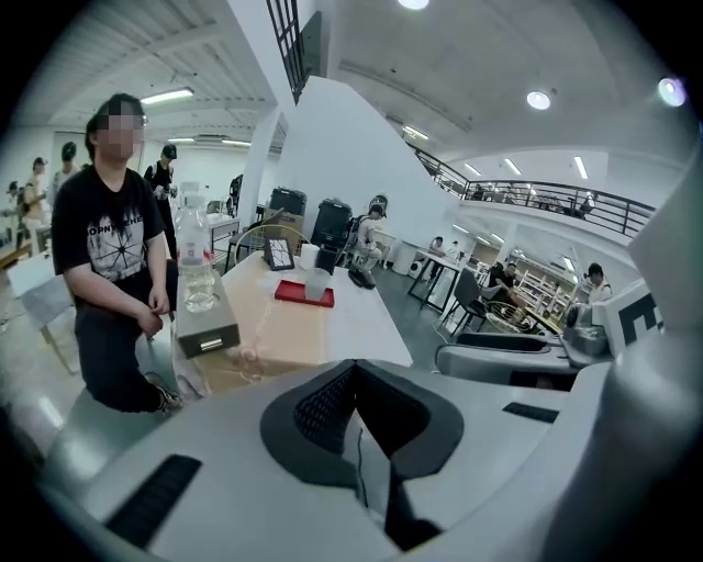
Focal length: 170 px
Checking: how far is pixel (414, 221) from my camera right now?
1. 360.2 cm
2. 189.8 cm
1
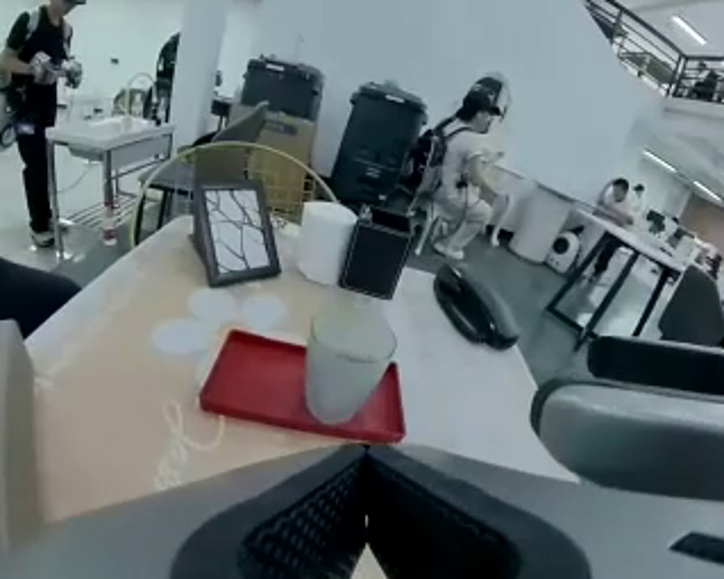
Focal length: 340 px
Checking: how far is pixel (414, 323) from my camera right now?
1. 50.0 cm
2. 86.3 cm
1
